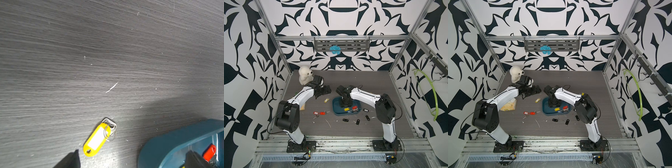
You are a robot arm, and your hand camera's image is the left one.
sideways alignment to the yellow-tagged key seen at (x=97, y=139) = left: 47 mm
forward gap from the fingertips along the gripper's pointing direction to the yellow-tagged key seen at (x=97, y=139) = 70 mm
